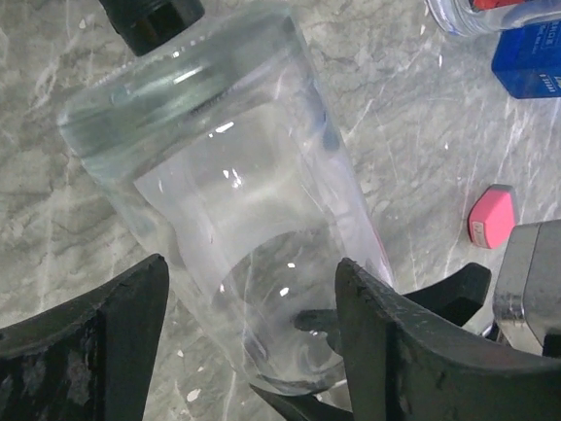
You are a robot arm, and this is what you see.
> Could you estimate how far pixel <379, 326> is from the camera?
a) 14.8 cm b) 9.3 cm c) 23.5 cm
b
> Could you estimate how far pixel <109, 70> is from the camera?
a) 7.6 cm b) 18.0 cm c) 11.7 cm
b
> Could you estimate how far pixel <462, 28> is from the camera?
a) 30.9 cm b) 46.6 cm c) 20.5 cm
a
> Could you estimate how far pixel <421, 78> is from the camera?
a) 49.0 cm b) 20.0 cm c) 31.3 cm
c
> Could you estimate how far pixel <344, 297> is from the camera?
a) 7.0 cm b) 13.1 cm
b
